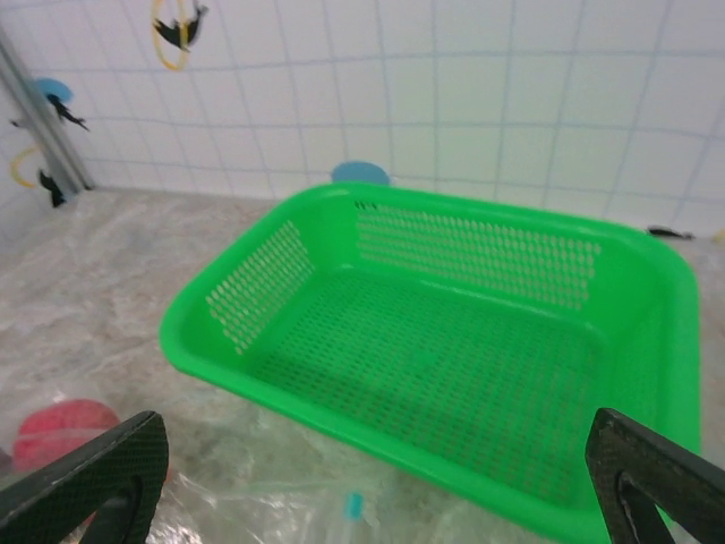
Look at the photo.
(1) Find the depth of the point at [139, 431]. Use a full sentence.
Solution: Along the camera's viewing axis, the point at [139, 431] is 0.086 m out.
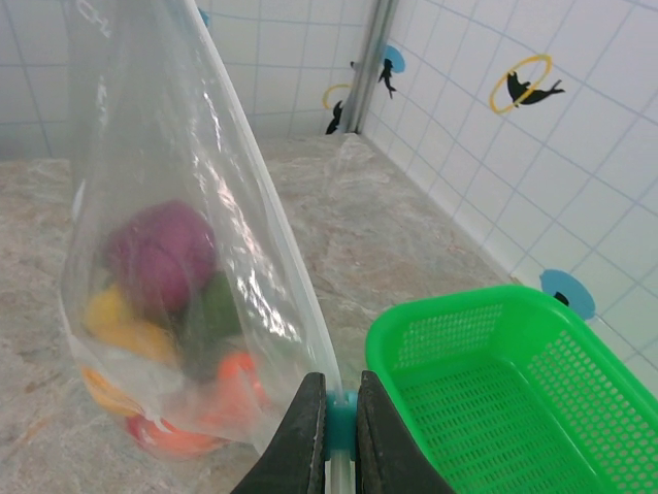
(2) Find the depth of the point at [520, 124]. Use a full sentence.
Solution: Along the camera's viewing axis, the point at [520, 124] is 0.598 m out.
